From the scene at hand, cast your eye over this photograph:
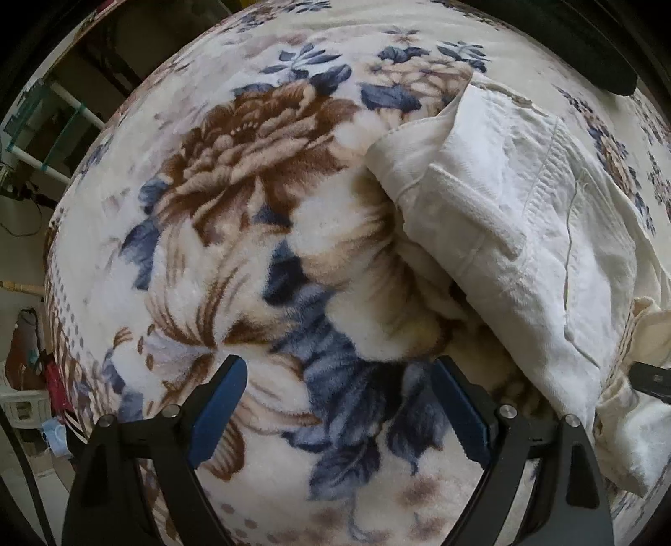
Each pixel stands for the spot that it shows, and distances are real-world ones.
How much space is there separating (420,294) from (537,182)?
10.5 cm

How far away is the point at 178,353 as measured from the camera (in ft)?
0.435

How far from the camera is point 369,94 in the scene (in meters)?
0.154

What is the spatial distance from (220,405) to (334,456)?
0.076 m

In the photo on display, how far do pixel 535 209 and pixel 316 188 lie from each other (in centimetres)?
13.0

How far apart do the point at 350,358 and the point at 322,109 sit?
0.166 metres

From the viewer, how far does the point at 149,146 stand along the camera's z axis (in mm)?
172

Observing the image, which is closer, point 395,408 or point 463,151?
point 463,151

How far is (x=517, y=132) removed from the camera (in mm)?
114

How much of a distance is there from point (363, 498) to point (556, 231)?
0.194 meters

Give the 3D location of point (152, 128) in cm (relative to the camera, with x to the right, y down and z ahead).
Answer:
(-19.1, -16.3, 17.8)

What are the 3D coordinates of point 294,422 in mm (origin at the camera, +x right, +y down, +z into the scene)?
(-23, 74, 127)

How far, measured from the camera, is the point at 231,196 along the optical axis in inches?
5.74

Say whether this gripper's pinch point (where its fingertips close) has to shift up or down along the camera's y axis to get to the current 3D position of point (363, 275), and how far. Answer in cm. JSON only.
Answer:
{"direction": "up", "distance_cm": 4.0}

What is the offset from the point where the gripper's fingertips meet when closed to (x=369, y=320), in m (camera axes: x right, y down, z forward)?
(0.017, -0.017, 0.004)

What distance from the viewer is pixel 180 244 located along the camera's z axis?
0.474 feet

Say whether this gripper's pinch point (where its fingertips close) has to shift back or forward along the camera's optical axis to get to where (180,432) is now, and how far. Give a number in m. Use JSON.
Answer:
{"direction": "back", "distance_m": 0.071}

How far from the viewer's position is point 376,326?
13.4 centimetres

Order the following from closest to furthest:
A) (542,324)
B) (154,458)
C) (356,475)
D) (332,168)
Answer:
(154,458), (542,324), (356,475), (332,168)

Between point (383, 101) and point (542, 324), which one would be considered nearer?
point (542, 324)

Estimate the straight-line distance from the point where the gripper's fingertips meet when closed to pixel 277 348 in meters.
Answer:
0.032

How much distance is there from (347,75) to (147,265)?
212mm

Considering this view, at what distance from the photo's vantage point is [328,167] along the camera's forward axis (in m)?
0.145

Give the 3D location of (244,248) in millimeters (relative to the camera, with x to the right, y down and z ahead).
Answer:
(-52, -21, 139)

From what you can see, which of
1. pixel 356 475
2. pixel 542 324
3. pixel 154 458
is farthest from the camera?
pixel 356 475

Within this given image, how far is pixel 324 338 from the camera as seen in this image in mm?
135

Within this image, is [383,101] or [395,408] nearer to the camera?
[395,408]
